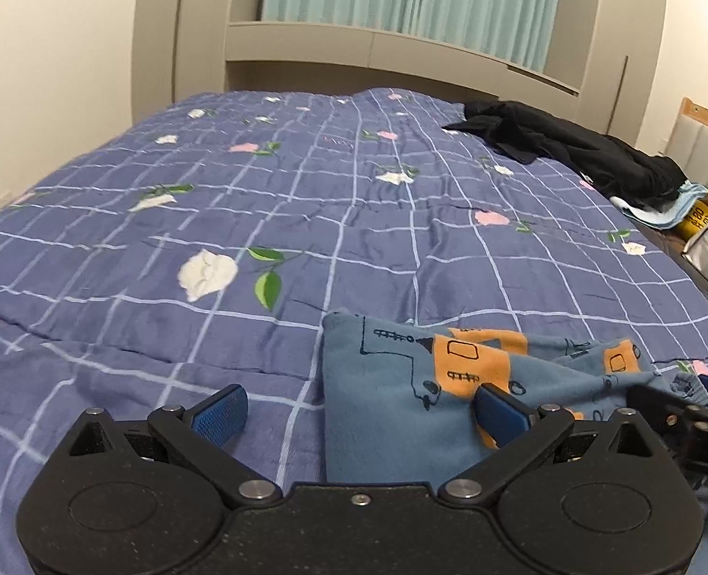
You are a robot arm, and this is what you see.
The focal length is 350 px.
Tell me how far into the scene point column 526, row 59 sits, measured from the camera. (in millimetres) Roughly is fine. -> About 1721mm.
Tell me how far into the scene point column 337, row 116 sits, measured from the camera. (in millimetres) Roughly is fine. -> About 770mm.
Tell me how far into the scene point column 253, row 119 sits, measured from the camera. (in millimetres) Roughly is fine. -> About 653mm.
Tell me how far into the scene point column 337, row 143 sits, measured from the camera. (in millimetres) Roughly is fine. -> About 552mm.
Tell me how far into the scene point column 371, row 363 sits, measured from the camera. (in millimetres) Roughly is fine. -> About 146mm.
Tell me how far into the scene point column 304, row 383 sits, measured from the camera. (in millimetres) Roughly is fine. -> About 174mm.
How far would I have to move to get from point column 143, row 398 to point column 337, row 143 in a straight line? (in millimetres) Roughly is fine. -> Around 505mm, point to point.
